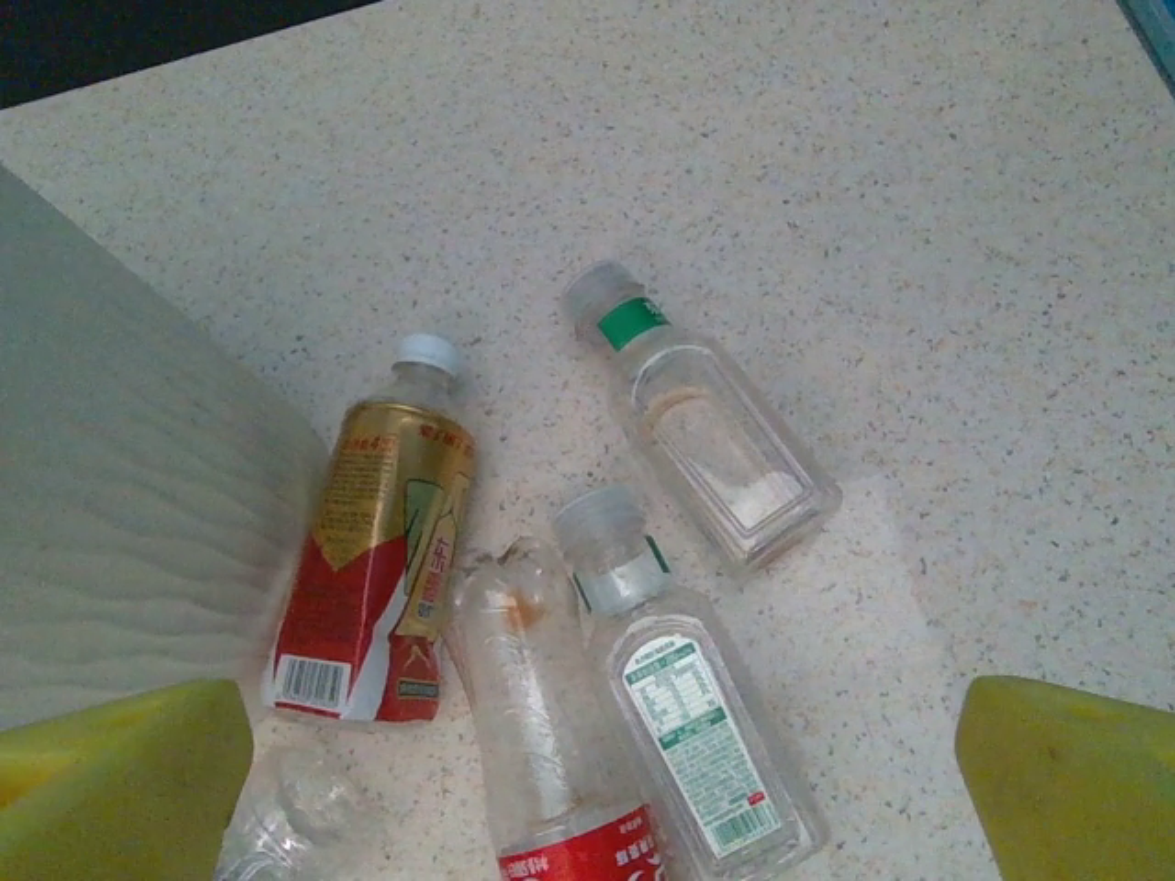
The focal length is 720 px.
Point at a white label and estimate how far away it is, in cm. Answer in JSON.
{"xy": [671, 683], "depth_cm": 27.2}
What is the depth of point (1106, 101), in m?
0.384
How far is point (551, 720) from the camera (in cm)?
28.7
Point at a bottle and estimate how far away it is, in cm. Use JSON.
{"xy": [737, 815], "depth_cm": 25.2}
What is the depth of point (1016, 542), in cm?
32.2
